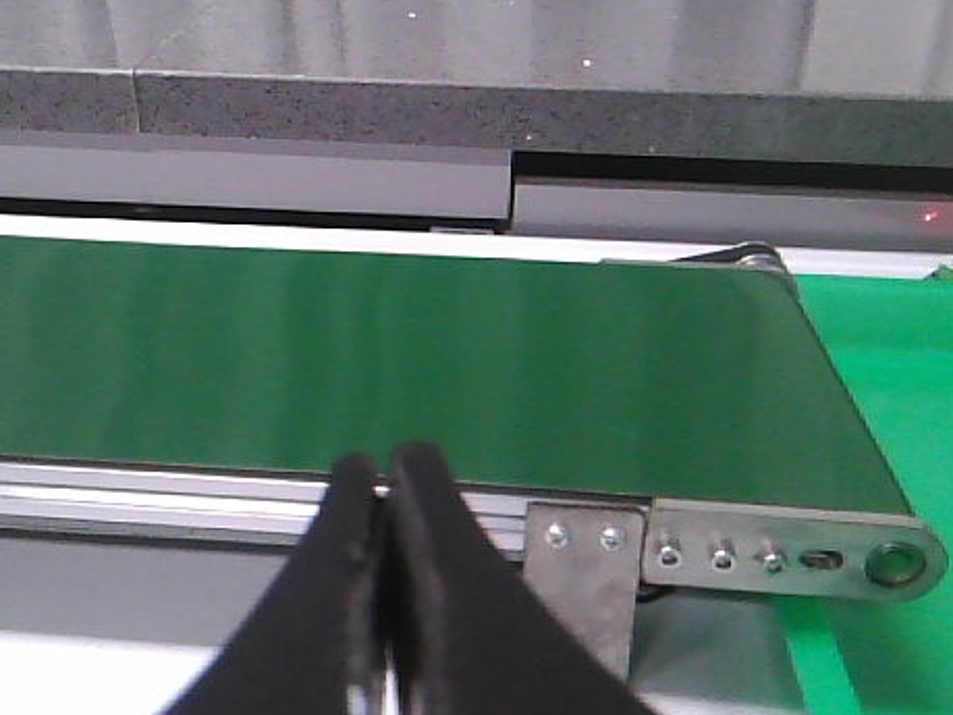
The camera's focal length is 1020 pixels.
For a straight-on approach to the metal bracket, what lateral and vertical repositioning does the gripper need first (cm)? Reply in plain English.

Adjust 5.7 centimeters right and 11.9 centimeters down.

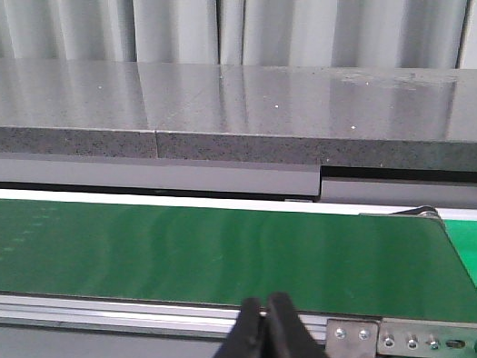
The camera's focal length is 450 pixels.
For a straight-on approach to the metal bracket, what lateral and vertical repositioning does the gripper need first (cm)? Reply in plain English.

Adjust 5.7 centimeters right and 12.0 centimeters down.

